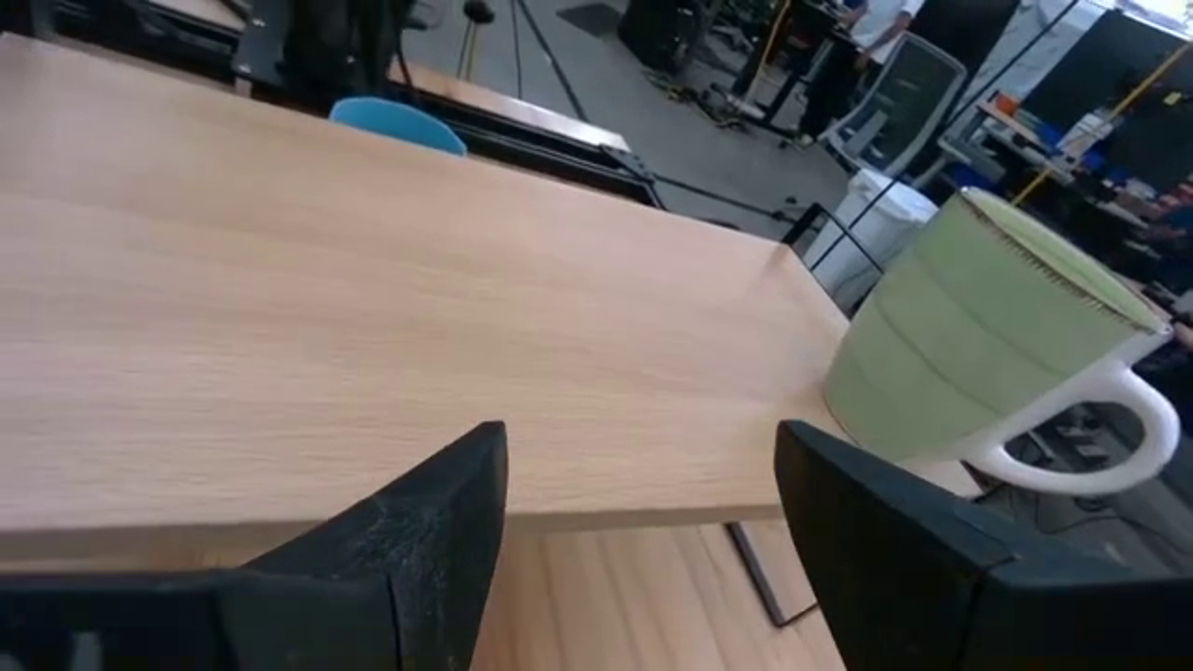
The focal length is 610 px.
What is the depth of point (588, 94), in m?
3.108
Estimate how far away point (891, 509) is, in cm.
7.2
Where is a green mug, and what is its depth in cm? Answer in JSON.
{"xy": [987, 355], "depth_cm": 22.4}
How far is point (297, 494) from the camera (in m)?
0.147
